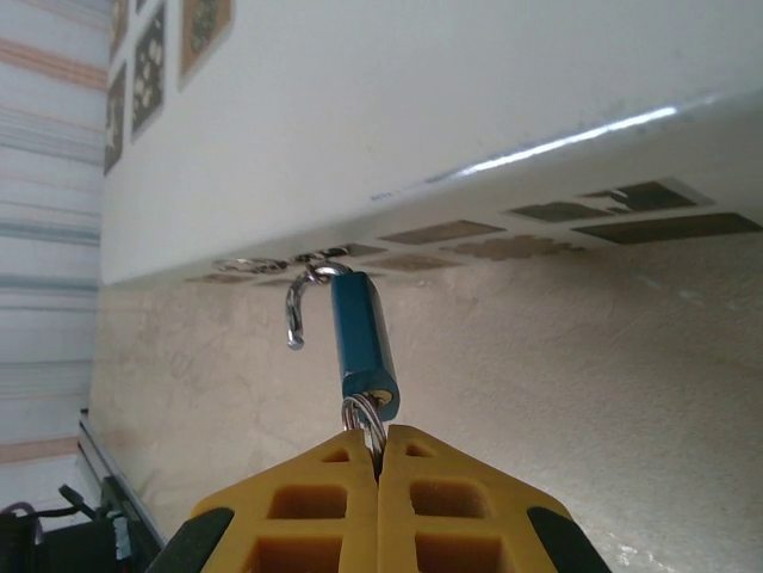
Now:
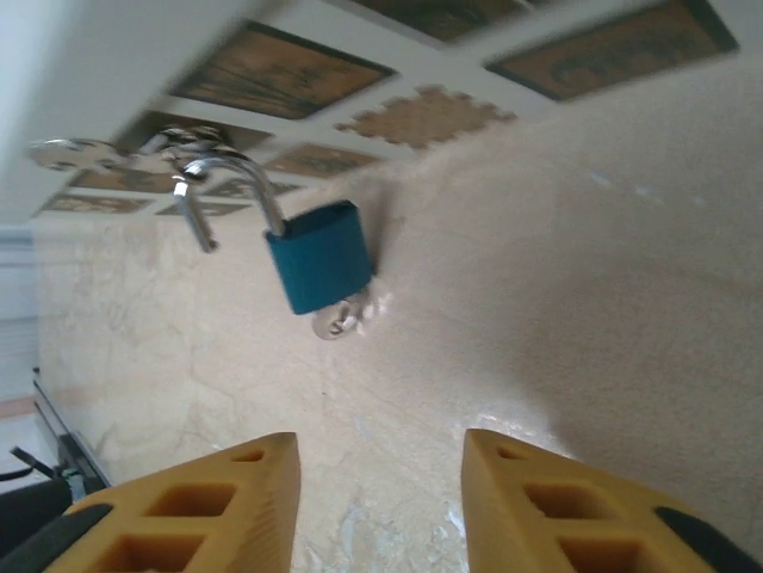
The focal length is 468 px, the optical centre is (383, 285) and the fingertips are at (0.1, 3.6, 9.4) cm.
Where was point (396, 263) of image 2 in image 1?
[469, 336]
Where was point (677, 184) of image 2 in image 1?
[714, 291]
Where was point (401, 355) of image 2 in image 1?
[470, 416]
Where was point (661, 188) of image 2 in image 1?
[701, 293]
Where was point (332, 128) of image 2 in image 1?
[436, 248]
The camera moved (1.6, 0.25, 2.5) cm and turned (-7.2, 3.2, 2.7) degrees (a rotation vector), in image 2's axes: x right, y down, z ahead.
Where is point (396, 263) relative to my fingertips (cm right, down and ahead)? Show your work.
In image 1: (469, 336)
Lens distortion: small
Corrected for the turn = (469, 336) rotated by (7.2, -3.2, -2.7) degrees = (443, 273)
Shift in x = 443 − 396 = 47 px
Pixels from centre = 443 − 383 = 60 px
Depth = (focal length × move right − pixels from centre × move ahead) ÷ shift = (468 × 1.6 − 60 × 2.5) ÷ 47 = (748.8 − 150) ÷ 47 = 598.8 ÷ 47 = 12.7 cm
Right of the camera = (x − centre x) × depth ÷ focal length = (396 − 383) × 12.7 ÷ 468 = 0.4 cm
Down from the camera = (y − centre y) × depth ÷ focal length = (263 − 285) × 12.7 ÷ 468 = -0.6 cm
From the fingertips = (right, down, depth) − fingertips = (0.4, -0.6, 12.7) − (0.1, 3.6, 9.4) = (0.3, -4.2, 3.3) cm
Between the fingers? no
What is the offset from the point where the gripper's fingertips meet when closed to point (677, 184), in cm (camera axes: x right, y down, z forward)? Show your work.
In image 1: (714, 291)
Lens distortion: small
Corrected for the turn = (714, 291) rotated by (7.2, -3.2, -2.7) degrees = (677, 218)
Shift in y = 218 − 184 = 34 px
Pixels from centre = 218 − 285 = -67 px
Depth = (focal length × move down − pixels from centre × move ahead) ÷ shift = (468 × 0.25 − (-67) × 2.5) ÷ 34 = (117 − (-167.5)) ÷ 34 = 284.5 ÷ 34 = 8.4 cm
Right of the camera = (x − centre x) × depth ÷ focal length = (677 − 383) × 8.4 ÷ 468 = 5.3 cm
Down from the camera = (y − centre y) × depth ÷ focal length = (184 − 285) × 8.4 ÷ 468 = -1.8 cm
From the fingertips = (right, down, depth) − fingertips = (5.3, -1.8, 8.4) − (0.1, 3.6, 9.4) = (5.2, -5.4, -1.0) cm
Between the fingers? no
